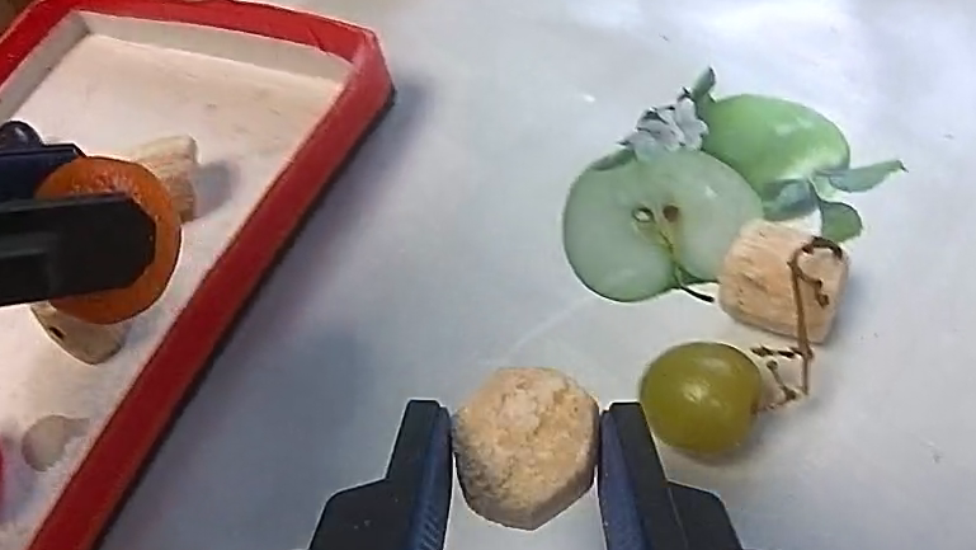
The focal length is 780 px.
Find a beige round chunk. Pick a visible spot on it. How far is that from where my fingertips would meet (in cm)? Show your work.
Where the fingertips would meet: at (523, 439), depth: about 12.9 cm
Beige round chunk: at (527, 462), depth: about 11.5 cm
Ahead = object depth - fingertip depth = 11.5 - 12.9 = -1.4 cm
Right of the fingertips: about 0.0 cm
Down from the fingertips: about 0.0 cm
Distance = sqrt(ahead^2 + right^2 + down^2) = sqrt((-1.4)^2 + 0.0^2 + 0.0^2) = 1.4 cm
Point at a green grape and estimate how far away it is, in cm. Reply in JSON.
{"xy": [702, 399], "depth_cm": 16.2}
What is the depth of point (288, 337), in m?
0.22
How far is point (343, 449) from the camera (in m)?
0.20
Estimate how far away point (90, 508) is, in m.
0.18
